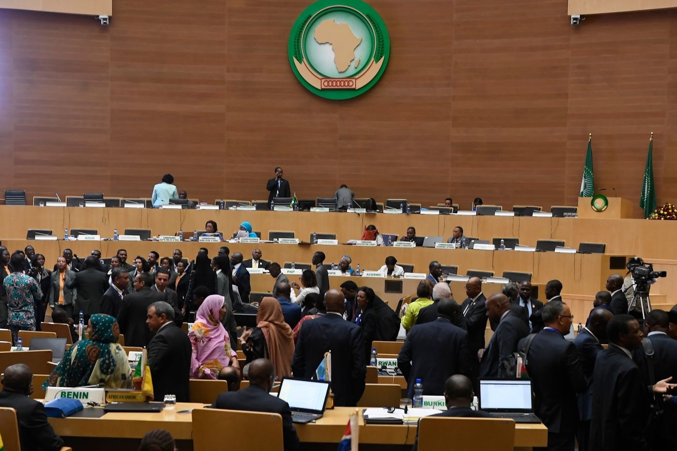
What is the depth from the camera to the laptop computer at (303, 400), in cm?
497.7
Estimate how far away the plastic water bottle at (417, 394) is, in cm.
523.4
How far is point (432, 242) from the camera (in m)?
13.195
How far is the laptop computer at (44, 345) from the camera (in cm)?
669.1
